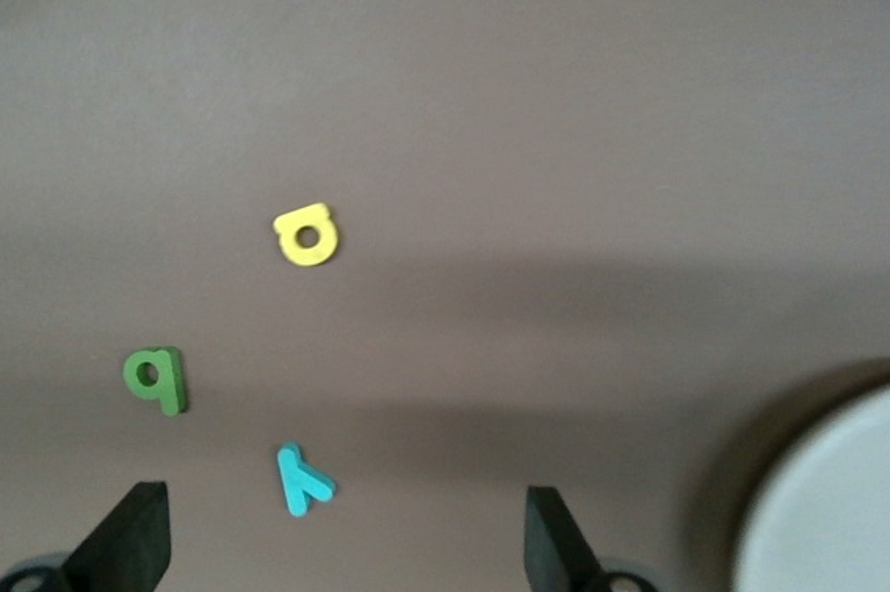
The end effector points straight at the green b-like letter after shifting 4.0 inches left and 0.1 inches up.
The axial distance from the jaws to the green b-like letter is 5.0 inches.
